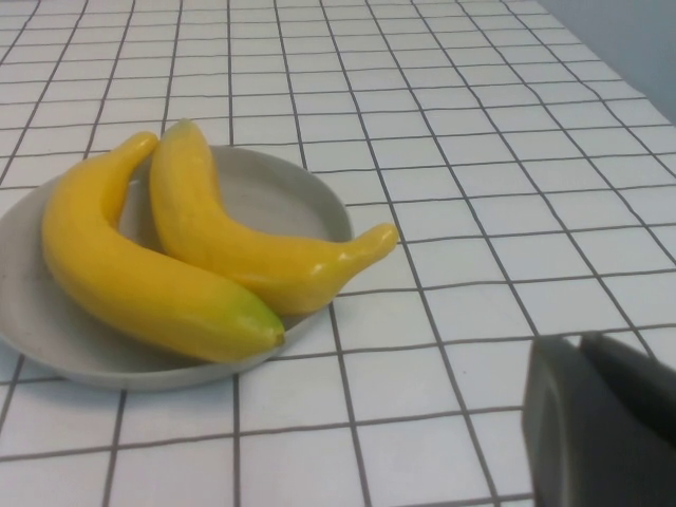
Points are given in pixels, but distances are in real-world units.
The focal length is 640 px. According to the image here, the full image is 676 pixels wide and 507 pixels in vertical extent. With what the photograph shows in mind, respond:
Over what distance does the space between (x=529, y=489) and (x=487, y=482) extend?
7.80 inches

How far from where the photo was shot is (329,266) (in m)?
0.281

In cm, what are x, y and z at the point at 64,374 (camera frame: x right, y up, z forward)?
(-11.6, -4.6, 27.6)

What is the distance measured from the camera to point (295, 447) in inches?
10.35

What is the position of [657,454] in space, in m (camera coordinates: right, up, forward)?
(0.039, -0.023, 0.078)

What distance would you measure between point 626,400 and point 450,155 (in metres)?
0.369

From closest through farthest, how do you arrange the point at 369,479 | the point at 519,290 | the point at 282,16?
the point at 369,479 → the point at 519,290 → the point at 282,16

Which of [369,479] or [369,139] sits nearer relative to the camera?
[369,479]

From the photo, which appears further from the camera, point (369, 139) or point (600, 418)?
point (369, 139)

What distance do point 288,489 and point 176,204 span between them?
150 mm

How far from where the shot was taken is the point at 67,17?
637 millimetres

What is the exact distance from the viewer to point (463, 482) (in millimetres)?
252

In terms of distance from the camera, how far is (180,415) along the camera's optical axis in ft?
0.899

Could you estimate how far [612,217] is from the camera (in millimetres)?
392

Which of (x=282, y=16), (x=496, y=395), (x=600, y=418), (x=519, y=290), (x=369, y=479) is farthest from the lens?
(x=282, y=16)

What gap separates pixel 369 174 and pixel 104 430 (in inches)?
9.29

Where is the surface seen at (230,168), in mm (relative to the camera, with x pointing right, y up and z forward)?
(-67, 63, 409)

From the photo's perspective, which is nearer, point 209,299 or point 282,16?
point 209,299

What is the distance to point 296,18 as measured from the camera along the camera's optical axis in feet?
2.120

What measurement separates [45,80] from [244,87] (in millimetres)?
161

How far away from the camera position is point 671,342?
1.026 ft

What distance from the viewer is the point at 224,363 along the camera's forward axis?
0.907 ft

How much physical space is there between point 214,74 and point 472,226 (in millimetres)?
278
